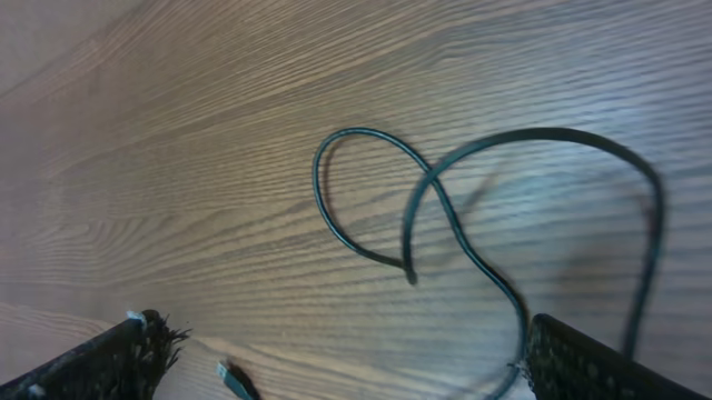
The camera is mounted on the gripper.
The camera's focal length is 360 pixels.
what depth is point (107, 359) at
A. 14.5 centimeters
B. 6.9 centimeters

B. 6.9 centimeters

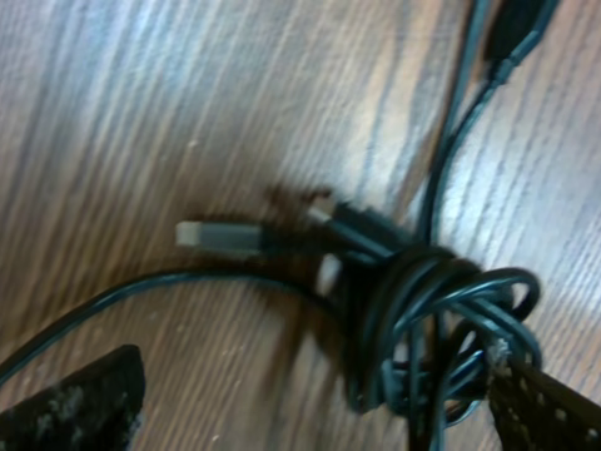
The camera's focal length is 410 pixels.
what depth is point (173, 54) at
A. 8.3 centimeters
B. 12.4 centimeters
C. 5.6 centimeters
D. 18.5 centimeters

B. 12.4 centimeters

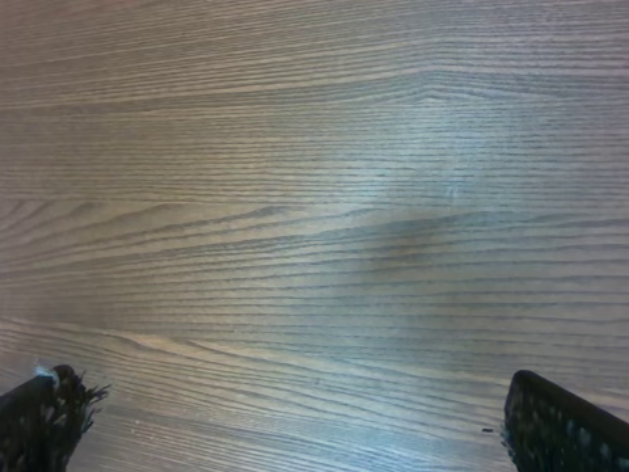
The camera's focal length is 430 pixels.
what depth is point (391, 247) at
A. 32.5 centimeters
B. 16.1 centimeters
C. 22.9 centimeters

A. 32.5 centimeters

